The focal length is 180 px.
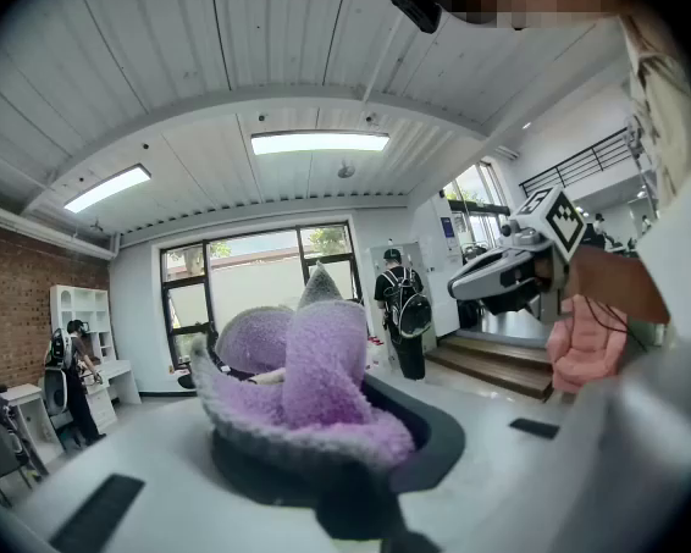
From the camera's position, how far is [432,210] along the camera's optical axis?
3805 mm

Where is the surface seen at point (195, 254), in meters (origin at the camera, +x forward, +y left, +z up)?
(2.791, 2.748, 0.420)

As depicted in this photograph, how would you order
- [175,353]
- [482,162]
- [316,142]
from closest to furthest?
[316,142] → [175,353] → [482,162]

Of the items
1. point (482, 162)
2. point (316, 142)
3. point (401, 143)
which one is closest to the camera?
point (316, 142)

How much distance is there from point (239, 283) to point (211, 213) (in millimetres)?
1307

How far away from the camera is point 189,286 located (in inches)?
106.01

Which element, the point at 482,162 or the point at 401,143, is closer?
the point at 401,143

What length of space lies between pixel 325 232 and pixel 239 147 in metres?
2.103

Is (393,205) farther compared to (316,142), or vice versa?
(393,205)

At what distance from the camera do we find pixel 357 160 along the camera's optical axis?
226.1 cm

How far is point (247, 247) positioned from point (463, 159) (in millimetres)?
3715

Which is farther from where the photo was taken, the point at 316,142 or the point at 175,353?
the point at 175,353

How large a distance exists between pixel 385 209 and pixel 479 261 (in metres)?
3.533

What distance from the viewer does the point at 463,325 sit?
3032 mm

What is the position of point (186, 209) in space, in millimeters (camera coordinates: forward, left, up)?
(2233, 2493, 1082)

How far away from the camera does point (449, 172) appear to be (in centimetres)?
241.0

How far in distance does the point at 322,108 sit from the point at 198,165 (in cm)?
150.5

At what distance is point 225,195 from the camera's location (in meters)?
2.278

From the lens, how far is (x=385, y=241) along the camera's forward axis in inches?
132.52

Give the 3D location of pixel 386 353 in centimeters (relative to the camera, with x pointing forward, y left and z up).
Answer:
(254.6, -60.3, -111.8)

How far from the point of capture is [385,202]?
11.085 ft

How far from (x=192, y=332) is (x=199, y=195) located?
2301mm

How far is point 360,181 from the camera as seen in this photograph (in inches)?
110.02
